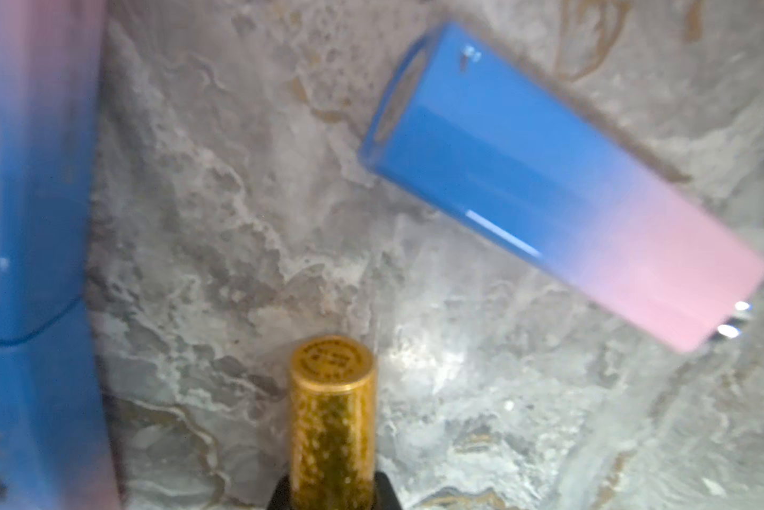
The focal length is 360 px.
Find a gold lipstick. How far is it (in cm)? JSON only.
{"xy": [349, 447], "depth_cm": 7.0}
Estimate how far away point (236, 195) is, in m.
0.07
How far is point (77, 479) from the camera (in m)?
0.07
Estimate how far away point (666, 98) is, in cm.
6.7
